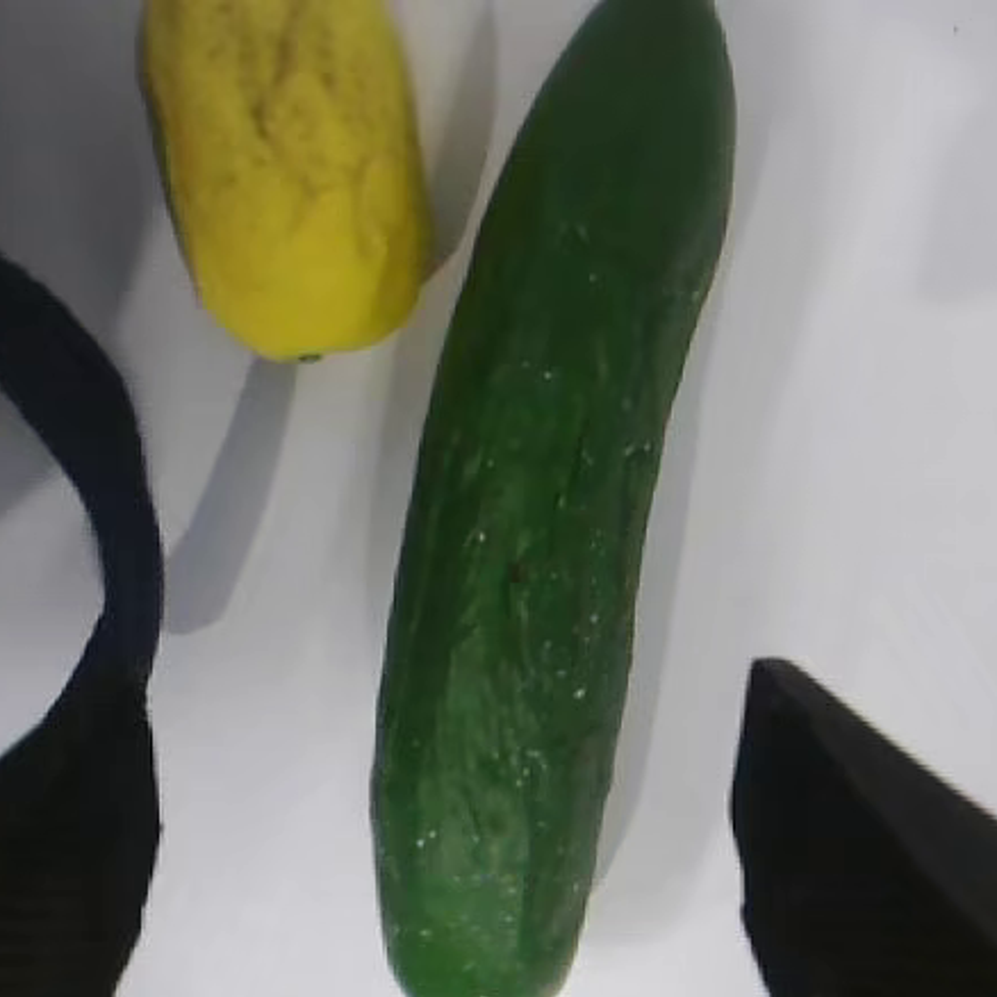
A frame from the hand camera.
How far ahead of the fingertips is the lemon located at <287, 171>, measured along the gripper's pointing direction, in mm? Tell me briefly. About 88 millimetres along the axis.
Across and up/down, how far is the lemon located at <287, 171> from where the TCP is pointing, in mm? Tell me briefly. 22 millimetres to the left and 47 millimetres up should do it.
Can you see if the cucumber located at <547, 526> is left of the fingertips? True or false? False.
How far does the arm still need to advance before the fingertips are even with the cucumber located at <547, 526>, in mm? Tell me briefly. I'd say 59 millimetres.
